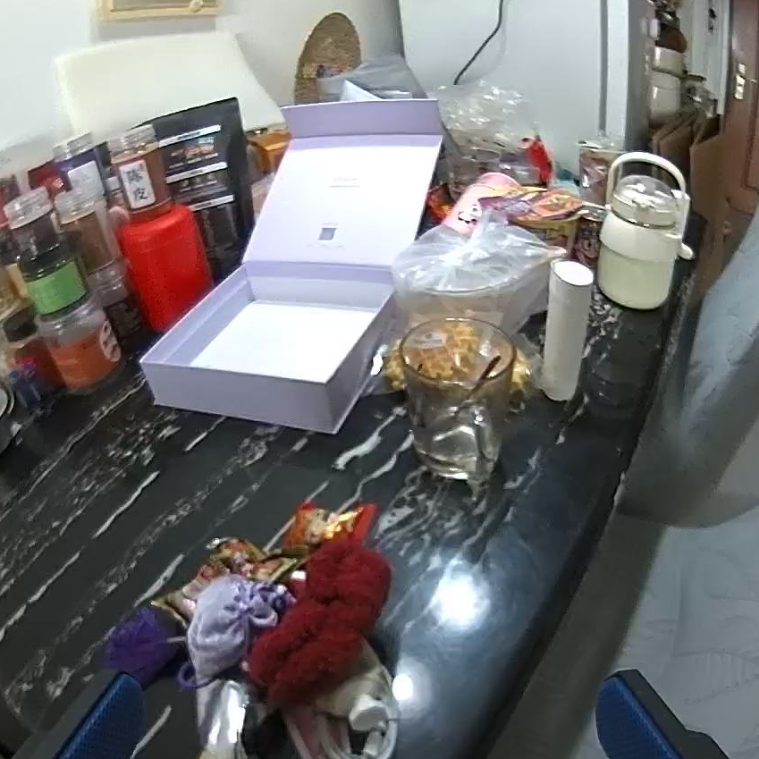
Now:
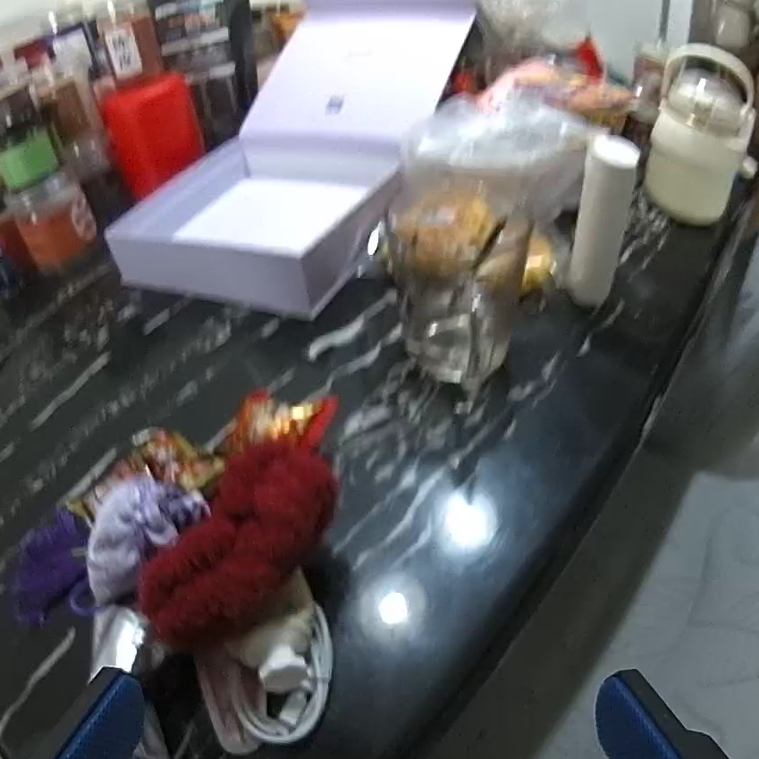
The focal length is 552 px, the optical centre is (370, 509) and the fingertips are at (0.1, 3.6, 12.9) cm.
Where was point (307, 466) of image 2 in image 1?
[373, 556]
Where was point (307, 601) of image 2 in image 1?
[375, 661]
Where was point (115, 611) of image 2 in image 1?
[221, 683]
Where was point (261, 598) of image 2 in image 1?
[352, 657]
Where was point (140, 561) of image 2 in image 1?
[246, 640]
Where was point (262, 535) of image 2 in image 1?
[348, 610]
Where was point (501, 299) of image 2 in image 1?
[494, 410]
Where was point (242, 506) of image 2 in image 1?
[328, 591]
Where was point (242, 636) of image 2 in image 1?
[332, 692]
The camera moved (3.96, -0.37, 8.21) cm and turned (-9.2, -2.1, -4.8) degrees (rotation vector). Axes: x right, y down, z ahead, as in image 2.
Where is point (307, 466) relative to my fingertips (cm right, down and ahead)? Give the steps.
Match in image 1: (373, 556)
Lens distortion: small
With the camera's turn undone = (373, 556) rotated by (9.2, 2.1, 4.8) degrees = (393, 468)
Parallax in x = 393 − 307 = 86 px
Pixels from centre = 393 − 370 = 23 px
Depth = (focal length × move right − pixels from centre × move ahead) ÷ parallax = (552 × 3.96 − 23 × 8.21) ÷ 86 = (2185.92 − 188.83) ÷ 86 = 1997.09 ÷ 86 = 23.2 cm
Right of the camera = (x − centre x) × depth ÷ focal length = (307 − 370) × 23.2 ÷ 552 = -2.6 cm
Down from the camera = (y − centre y) × depth ÷ focal length = (466 − 509) × 23.2 ÷ 552 = -1.8 cm
From the fingertips = (right, down, depth) − fingertips = (-2.6, -1.8, 23.2) − (0.1, 3.6, 12.9) = (-2.7, -5.4, 10.3) cm
Between the fingers? no
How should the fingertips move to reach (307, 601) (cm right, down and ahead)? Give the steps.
Match in image 1: (375, 661)
Lens distortion: small
With the camera's turn undone = (375, 661) rotated by (9.2, 2.1, 4.8) degrees = (386, 570)
Parallax in x = 386 − 307 = 79 px
Pixels from centre = 386 − 370 = 16 px
Depth = (focal length × move right − pixels from centre × move ahead) ÷ parallax = (552 × 3.96 − 16 × 8.21) ÷ 79 = (2185.92 − 131.36) ÷ 79 = 2054.56 ÷ 79 = 26.0 cm
Right of the camera = (x − centre x) × depth ÷ focal length = (307 − 370) × 26.0 ÷ 552 = -3.0 cm
Down from the camera = (y − centre y) × depth ÷ focal length = (601 − 509) × 26.0 ÷ 552 = 4.3 cm
From the fingertips = (right, down, depth) − fingertips = (-3.0, 4.3, 26.0) − (0.1, 3.6, 12.9) = (-3.1, 0.7, 13.1) cm
Between the fingers? no
